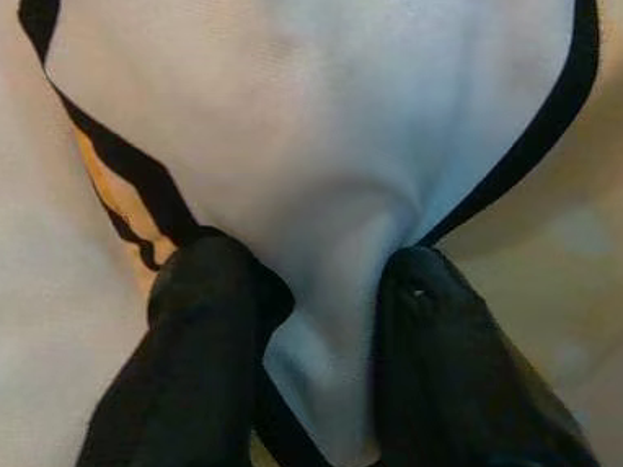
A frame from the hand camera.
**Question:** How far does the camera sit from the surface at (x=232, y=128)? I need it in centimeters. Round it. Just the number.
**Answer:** 7

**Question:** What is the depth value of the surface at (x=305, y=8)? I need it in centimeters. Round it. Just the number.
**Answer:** 7

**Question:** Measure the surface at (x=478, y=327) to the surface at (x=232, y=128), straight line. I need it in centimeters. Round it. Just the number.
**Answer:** 3

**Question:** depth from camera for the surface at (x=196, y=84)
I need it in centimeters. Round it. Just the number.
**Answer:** 7

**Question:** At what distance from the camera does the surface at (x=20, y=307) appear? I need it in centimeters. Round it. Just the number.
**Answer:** 10

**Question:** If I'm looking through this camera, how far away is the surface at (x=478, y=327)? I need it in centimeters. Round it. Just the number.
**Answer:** 7

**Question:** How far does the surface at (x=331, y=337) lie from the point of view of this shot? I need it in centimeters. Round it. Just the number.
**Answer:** 8

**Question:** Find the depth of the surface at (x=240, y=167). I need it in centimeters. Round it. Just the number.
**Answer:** 8

